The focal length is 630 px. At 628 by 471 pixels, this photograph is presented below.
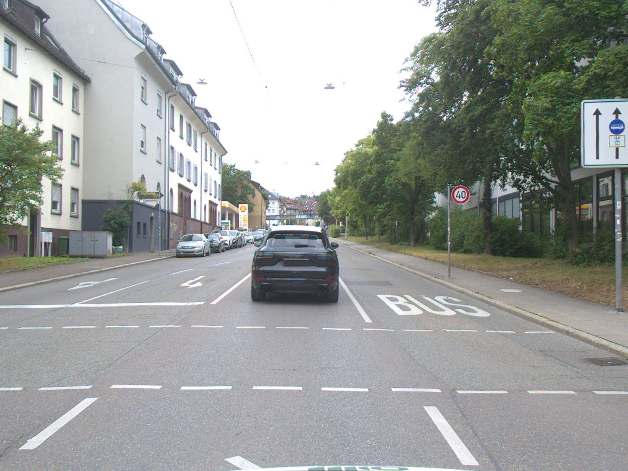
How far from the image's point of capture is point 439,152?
24661mm

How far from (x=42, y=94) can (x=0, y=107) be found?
469 cm

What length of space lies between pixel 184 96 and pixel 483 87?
38743 mm

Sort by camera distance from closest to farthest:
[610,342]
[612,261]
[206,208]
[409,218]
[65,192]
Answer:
[610,342] → [612,261] → [65,192] → [409,218] → [206,208]

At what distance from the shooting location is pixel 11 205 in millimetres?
23826

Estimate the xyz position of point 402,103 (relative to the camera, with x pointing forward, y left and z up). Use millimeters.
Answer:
(30084, -4228, 5981)

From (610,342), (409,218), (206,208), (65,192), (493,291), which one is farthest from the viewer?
(206,208)

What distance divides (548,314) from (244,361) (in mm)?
6810

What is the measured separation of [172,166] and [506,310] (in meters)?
40.7

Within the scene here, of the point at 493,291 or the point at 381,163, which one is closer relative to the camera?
the point at 493,291

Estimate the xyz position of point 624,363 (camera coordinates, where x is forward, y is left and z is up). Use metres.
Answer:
(8.01, -3.96, -1.55)

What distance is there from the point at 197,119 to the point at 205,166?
8.63 metres

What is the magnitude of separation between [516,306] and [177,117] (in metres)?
42.7

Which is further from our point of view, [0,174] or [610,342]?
[0,174]

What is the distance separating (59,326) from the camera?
10771mm

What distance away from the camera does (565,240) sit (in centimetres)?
2473

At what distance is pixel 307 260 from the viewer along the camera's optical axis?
43.5 ft

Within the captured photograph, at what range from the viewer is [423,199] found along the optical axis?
5326 centimetres

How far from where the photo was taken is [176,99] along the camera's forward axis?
5000cm

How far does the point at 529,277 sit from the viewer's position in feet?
61.7

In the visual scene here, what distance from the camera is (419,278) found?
22.8m

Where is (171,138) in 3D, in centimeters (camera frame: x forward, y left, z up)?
(4976, 1112, 723)

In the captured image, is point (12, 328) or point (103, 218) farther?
point (103, 218)
